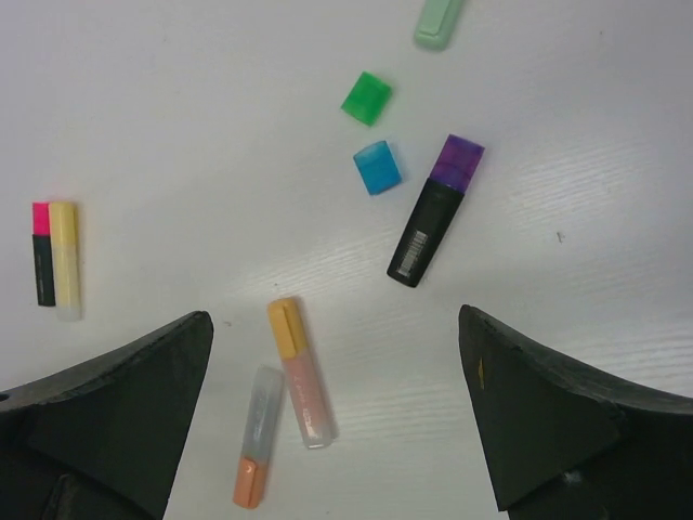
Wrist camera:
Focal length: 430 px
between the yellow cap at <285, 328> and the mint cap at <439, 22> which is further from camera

the yellow cap

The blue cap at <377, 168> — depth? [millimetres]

300 millimetres

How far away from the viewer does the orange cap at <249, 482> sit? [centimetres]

34.2 centimetres

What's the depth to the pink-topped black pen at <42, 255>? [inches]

16.4 inches

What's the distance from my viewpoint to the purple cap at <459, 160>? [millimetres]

277 millimetres

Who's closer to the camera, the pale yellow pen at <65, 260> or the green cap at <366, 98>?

the green cap

